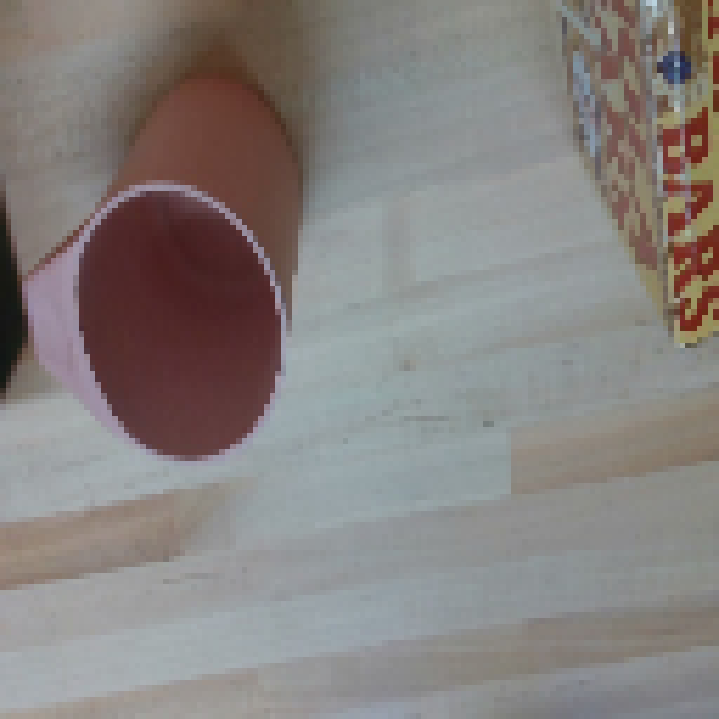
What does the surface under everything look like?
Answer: It is pale wood with long strips in slightly different light brown tones.
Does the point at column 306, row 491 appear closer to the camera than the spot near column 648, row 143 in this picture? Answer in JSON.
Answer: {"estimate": false}
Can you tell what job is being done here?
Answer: Not for certain, but the camera may be moving in on the pinkish cup-like object to pick it up.
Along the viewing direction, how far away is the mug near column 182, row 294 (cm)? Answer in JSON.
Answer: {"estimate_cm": 34}
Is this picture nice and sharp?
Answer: No, it looks soft and blurry, with little fine detail.
